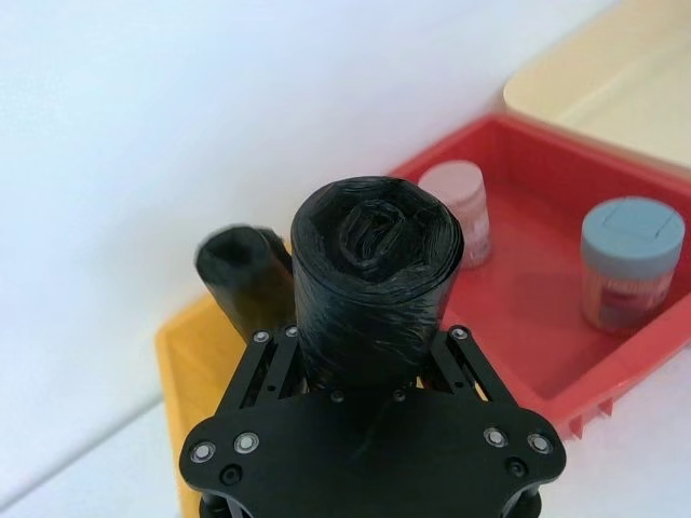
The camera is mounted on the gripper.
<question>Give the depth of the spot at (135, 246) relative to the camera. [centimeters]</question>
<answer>29.8 cm</answer>
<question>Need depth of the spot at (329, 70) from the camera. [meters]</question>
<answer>0.327 m</answer>
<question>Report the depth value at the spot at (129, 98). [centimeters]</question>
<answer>25.9 cm</answer>
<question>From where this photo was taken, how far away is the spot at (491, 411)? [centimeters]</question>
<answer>11.4 cm</answer>
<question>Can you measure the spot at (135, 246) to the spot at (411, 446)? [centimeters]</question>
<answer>26.0 cm</answer>
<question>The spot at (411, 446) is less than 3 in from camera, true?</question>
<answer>No</answer>
